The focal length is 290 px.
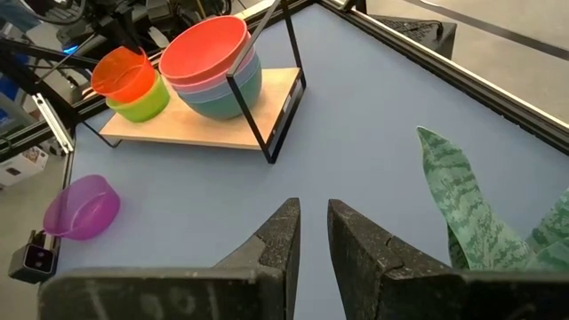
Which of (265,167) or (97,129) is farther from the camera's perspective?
(97,129)

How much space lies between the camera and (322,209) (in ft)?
1.314

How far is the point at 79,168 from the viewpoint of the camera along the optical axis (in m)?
0.622

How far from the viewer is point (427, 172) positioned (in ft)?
0.467

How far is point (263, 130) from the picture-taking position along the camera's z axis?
18.02 inches

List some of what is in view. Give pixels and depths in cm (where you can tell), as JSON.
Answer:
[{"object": "bowls", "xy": [210, 62]}, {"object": "wooden shelf", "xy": [204, 129], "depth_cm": 50.3}]

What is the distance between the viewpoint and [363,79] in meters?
0.537

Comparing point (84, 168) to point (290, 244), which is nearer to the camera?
point (290, 244)

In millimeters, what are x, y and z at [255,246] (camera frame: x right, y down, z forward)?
(-8, 20, 69)

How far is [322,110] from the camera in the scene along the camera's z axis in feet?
1.697

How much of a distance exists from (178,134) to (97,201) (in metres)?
0.198

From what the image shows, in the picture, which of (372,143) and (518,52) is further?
(518,52)

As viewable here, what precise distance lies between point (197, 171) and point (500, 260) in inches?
18.00

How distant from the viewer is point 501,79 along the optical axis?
1540 millimetres

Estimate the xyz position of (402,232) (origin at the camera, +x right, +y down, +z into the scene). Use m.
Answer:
(0.141, 0.086, 0.351)

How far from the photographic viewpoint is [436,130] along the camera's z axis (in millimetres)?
424

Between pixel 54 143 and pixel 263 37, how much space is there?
1.946 ft

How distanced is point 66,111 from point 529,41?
2.259 m
